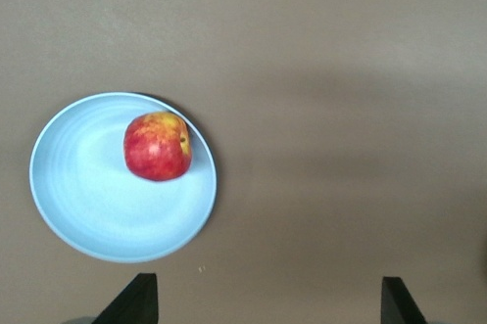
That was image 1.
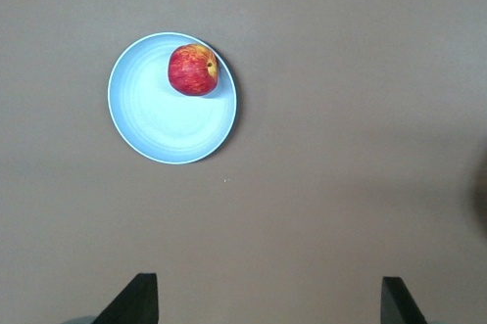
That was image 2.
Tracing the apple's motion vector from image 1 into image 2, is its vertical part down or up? Up
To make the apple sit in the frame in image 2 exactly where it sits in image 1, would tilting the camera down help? No
